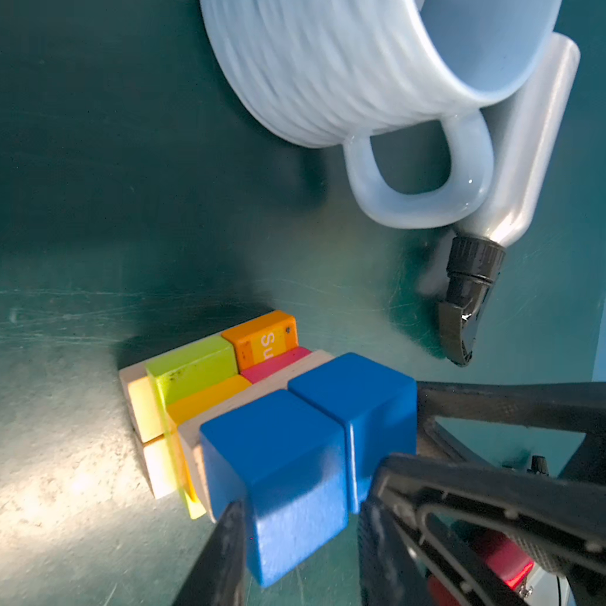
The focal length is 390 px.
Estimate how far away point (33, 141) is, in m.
0.125
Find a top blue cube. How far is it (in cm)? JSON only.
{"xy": [365, 395], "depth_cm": 12.4}
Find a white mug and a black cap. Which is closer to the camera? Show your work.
White mug: at (342, 69), depth ≈ 11.3 cm
Black cap: at (474, 253), depth ≈ 23.1 cm
Comparison: 11.3 < 23.1
Closer: white mug
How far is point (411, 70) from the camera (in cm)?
10.4
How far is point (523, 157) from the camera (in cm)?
22.4
